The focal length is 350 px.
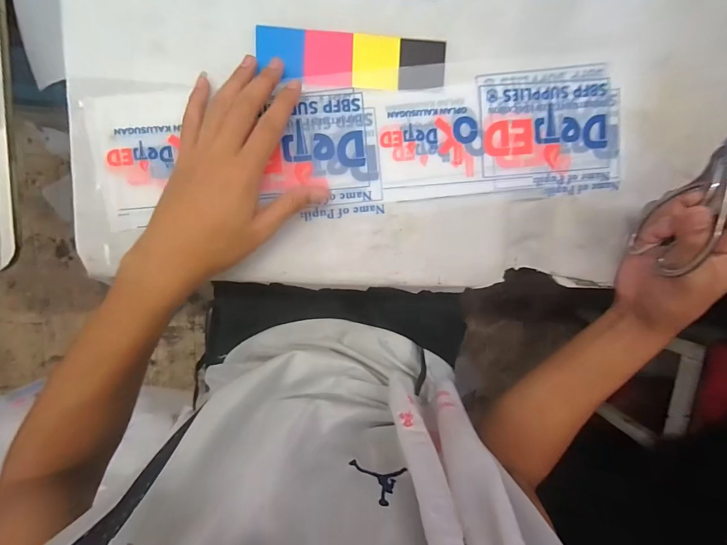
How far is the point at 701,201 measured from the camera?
27.5 centimetres

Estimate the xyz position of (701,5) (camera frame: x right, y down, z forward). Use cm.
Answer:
(32.6, -25.8, 33.4)

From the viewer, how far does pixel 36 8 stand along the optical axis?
11.56 inches

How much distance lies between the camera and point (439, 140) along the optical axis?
33.0cm

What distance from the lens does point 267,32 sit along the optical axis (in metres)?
0.30

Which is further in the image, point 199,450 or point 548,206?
point 548,206

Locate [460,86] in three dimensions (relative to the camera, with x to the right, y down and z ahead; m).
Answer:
(0.092, -0.175, 0.327)

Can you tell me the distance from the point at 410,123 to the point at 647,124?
0.24 metres

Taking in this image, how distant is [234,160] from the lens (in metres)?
0.27

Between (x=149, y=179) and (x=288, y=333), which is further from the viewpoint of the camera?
(x=288, y=333)

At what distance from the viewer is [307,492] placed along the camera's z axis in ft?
0.83

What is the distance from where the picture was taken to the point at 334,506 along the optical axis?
0.811ft

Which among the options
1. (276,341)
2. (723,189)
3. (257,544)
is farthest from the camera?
(276,341)

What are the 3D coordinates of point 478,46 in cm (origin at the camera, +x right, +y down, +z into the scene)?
(10.8, -21.2, 32.4)

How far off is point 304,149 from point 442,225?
0.493 ft

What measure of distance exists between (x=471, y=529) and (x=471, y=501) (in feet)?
0.07

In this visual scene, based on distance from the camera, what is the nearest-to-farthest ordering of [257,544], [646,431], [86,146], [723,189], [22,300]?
[257,544]
[723,189]
[86,146]
[646,431]
[22,300]

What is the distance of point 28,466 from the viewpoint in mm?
291

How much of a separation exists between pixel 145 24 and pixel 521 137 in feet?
1.16

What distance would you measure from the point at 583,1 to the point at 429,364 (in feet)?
1.40

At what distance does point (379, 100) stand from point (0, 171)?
1.118 feet

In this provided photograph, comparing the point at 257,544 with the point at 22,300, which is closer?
the point at 257,544

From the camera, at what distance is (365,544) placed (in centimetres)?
22.1
